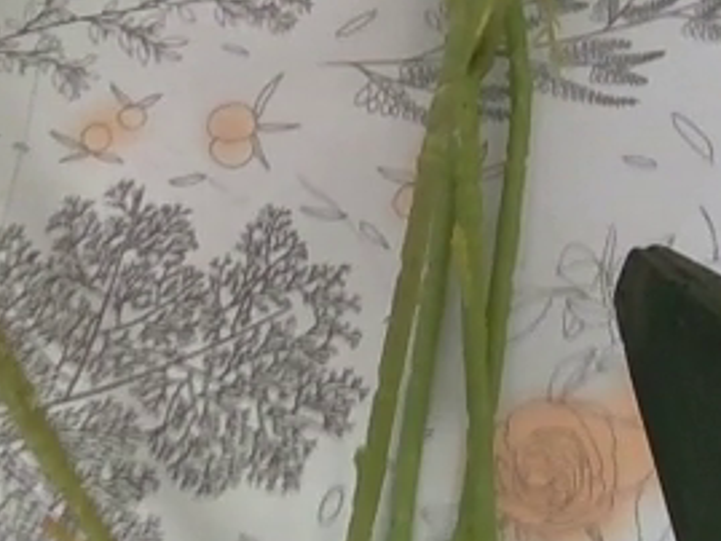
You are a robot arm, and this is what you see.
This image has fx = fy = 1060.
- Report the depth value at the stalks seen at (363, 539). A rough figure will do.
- The camera is 211 millimetres from the stalks seen at (363, 539).
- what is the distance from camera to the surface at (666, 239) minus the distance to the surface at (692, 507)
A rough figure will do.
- It's 102 millimetres deeper.
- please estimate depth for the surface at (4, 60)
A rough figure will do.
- 234 millimetres from the camera.
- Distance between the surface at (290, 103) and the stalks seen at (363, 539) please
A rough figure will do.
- It comes to 93 millimetres.
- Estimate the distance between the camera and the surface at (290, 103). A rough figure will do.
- 234 millimetres or so.
